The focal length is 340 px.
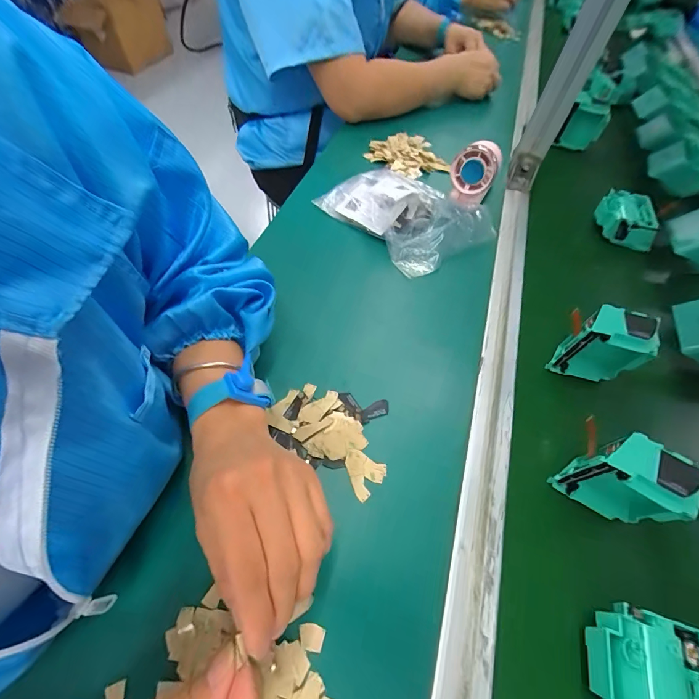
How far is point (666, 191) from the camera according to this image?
600 mm

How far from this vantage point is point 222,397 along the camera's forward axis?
250 mm

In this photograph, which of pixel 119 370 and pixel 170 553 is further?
pixel 170 553

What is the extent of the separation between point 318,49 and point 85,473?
63.5 centimetres

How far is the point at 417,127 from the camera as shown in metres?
0.682

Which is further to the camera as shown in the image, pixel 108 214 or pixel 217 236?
pixel 217 236

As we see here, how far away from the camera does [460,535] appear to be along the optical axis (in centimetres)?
27.6

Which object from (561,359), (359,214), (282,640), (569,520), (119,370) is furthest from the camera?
(359,214)

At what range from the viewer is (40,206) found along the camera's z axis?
0.142m

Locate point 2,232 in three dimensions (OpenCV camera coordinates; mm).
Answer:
(-130, -44, 129)

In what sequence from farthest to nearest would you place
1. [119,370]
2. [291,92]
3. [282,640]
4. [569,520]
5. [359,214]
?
[291,92] > [359,214] > [569,520] > [282,640] > [119,370]

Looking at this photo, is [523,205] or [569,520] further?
[523,205]

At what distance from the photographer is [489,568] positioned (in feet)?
0.867

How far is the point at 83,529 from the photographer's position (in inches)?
7.48

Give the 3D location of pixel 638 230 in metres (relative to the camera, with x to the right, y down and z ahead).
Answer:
(0.399, -0.164, 0.475)

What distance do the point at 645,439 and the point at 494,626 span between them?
6.90 inches

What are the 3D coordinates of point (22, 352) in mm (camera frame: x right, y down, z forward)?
(-127, 1, 133)

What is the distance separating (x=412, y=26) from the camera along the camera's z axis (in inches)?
32.23

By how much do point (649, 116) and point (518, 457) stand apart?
2.566 feet

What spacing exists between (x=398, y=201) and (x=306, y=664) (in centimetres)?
44.9

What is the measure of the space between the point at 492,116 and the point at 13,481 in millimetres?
872

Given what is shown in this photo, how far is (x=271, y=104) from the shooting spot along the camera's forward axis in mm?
716

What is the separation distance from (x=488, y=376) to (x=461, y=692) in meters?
0.247
